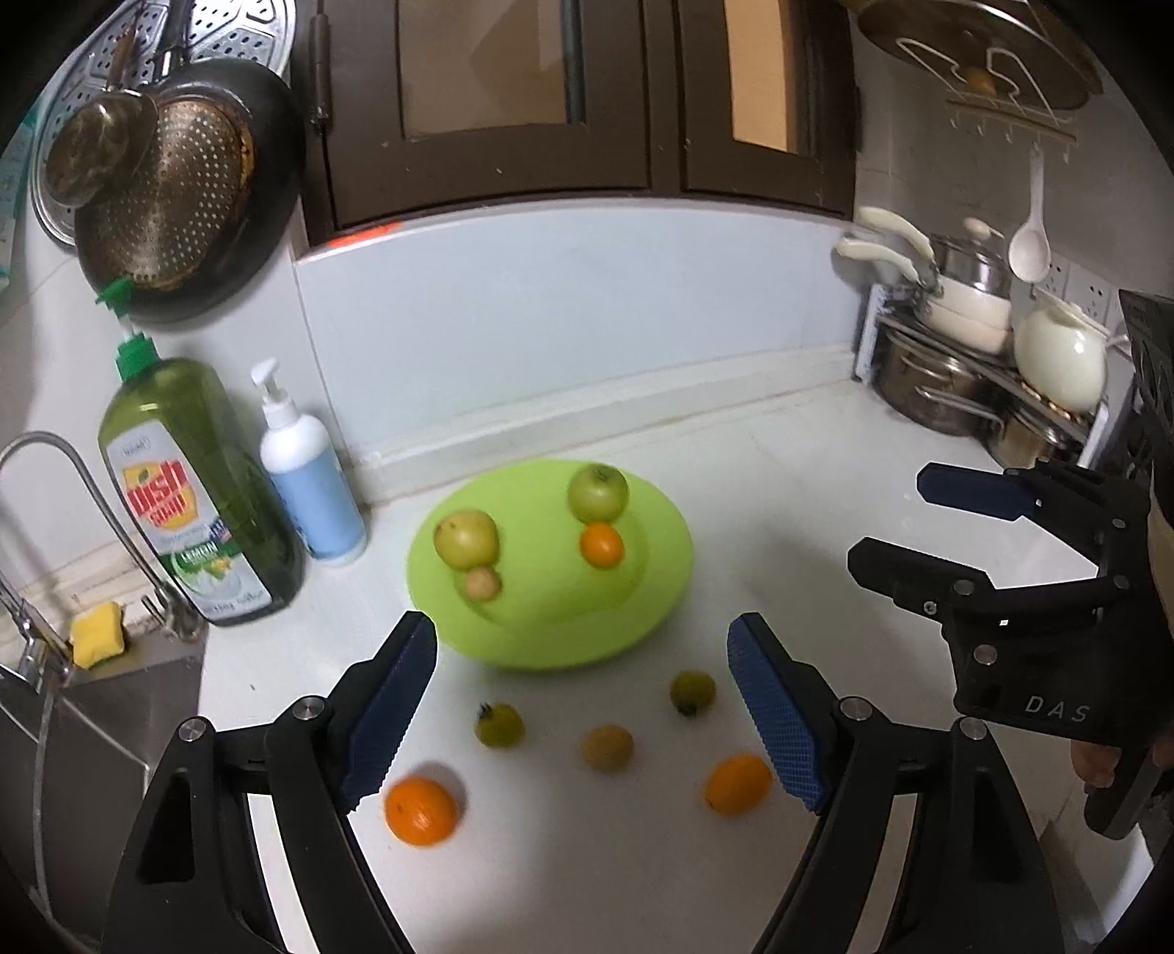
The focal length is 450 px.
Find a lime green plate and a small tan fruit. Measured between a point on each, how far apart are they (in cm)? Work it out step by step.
Lime green plate: pixel (661, 587), depth ≈ 31.1 cm
Small tan fruit: pixel (483, 582), depth ≈ 30.8 cm
Offset across the image ≈ 12.5 cm
Depth offset = 31.1 − 30.8 = 0.3 cm
Straight-line distance = √(offset across the image² + depth offset²) = √(12.5² + 0.3²) = 12.5 cm
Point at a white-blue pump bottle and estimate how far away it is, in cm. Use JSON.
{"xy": [312, 477], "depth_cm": 29.7}
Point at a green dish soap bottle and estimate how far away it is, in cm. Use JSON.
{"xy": [195, 499], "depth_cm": 22.7}
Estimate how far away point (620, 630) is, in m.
0.284
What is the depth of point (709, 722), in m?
0.244
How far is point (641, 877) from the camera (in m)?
0.172
